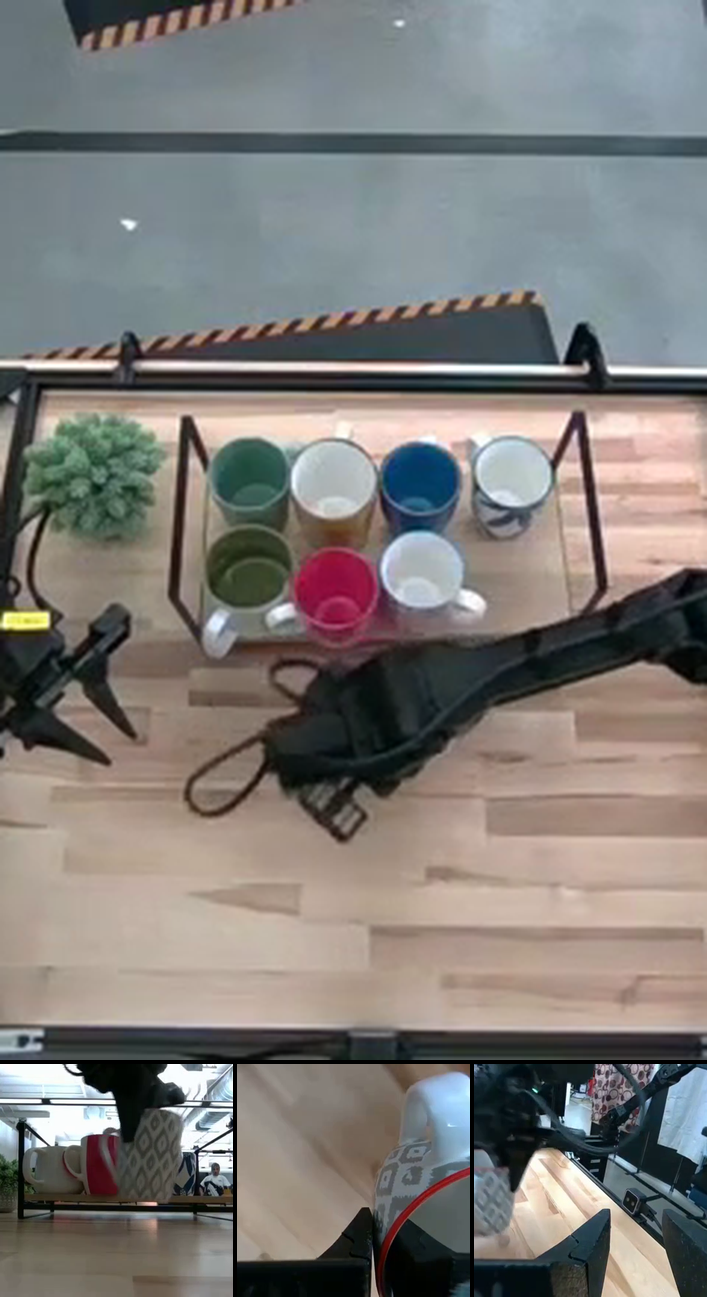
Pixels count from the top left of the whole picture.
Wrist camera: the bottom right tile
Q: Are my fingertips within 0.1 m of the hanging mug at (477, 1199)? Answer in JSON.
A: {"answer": false}
